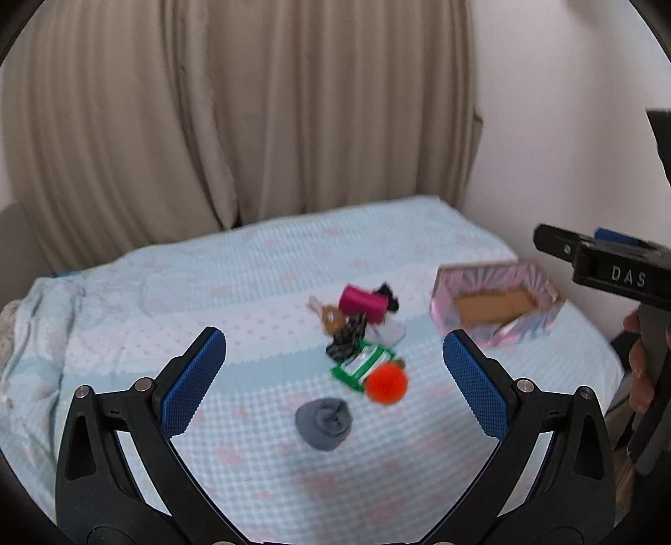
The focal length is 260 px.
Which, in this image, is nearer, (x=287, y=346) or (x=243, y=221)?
(x=287, y=346)

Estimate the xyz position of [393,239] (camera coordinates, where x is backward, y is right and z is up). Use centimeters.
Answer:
(-85.6, 19.8, 7.1)

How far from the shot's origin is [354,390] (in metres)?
0.449

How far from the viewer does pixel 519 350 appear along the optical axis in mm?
474

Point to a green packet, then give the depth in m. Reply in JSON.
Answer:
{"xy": [361, 364], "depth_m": 0.451}

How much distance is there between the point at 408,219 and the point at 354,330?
55.4 cm

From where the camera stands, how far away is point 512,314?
0.544 m

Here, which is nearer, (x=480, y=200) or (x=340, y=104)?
(x=340, y=104)

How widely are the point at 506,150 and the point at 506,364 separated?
33.31 inches

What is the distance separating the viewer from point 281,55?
2.098 feet

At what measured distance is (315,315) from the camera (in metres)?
0.628

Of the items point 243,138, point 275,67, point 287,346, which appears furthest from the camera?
point 243,138

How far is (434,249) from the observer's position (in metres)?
0.821

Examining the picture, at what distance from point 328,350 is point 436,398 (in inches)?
9.70

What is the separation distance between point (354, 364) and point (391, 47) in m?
1.020

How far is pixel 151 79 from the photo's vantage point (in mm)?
537

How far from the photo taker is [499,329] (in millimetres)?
453

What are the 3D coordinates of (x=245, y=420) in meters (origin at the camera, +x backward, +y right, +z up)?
(-0.390, -0.164, -0.296)
